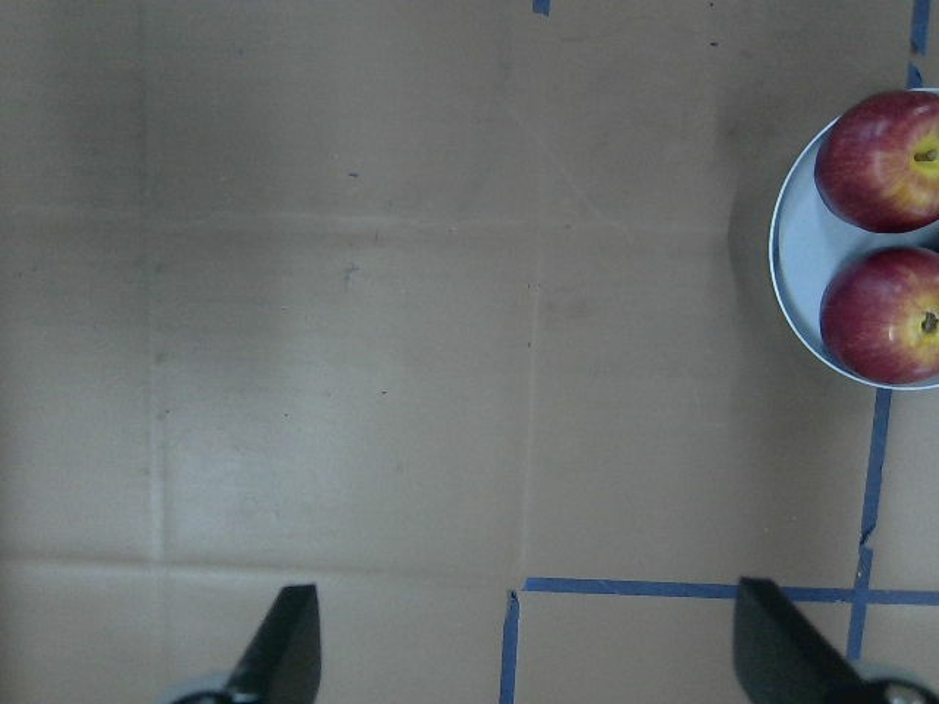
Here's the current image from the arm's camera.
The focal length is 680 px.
teleop check: sideways distance from claw to the plate at (813, 242)? Round it.
Right: 0.20m

Is the plate at (813, 242) beyond where the jaws end up after a 0.66m advance along their pointing direction?
No

